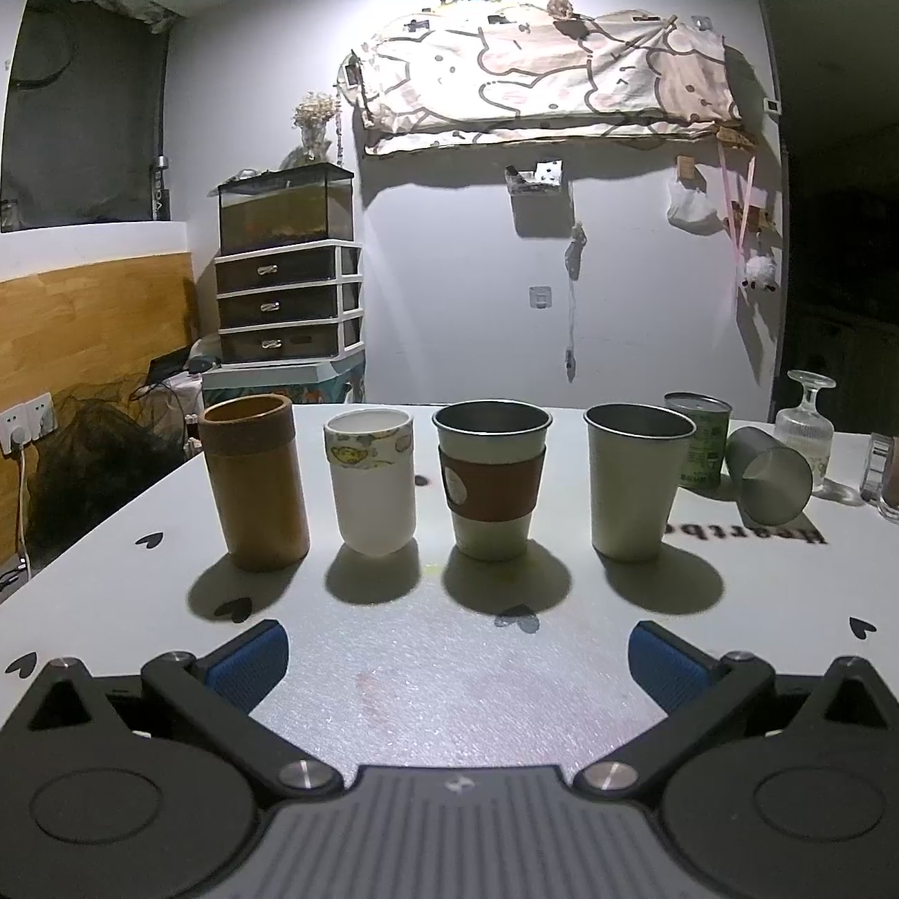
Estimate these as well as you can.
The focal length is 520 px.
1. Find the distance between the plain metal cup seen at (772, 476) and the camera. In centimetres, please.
It's roughly 40.9 centimetres from the lens.
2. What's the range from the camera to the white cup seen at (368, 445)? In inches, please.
About 13.5 inches from the camera.
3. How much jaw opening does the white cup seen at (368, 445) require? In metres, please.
I'd say 0.059 metres.
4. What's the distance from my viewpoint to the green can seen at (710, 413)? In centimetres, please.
Its depth is about 46.5 centimetres.
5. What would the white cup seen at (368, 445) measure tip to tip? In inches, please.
I'd put the white cup seen at (368, 445) at 4.4 inches.
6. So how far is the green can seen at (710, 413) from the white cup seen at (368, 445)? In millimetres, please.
339 millimetres or so.
